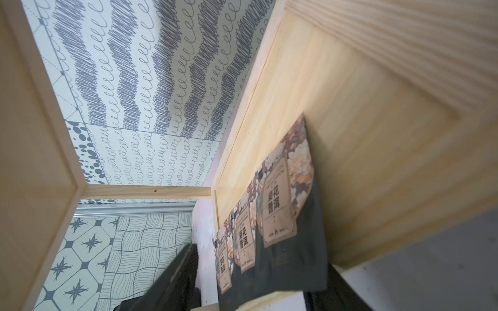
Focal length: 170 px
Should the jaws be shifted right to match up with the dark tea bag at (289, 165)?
yep
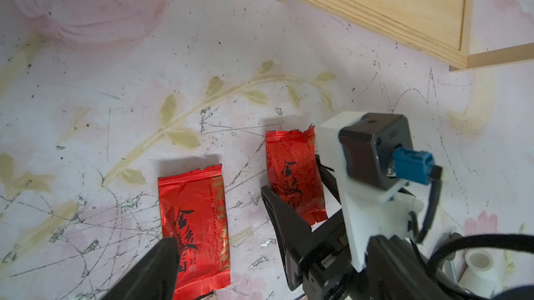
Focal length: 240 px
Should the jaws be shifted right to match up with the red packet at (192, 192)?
nope
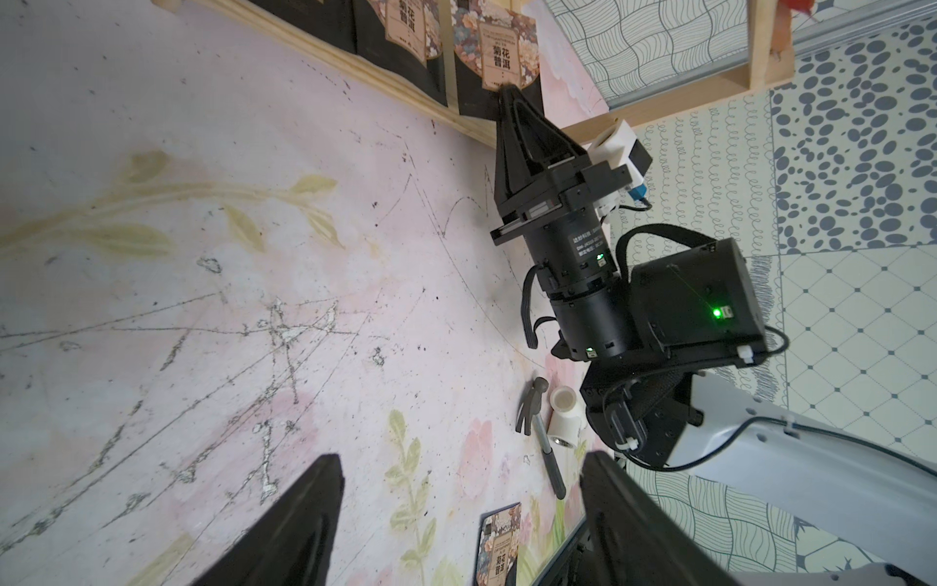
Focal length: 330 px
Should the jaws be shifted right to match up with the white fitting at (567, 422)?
yep
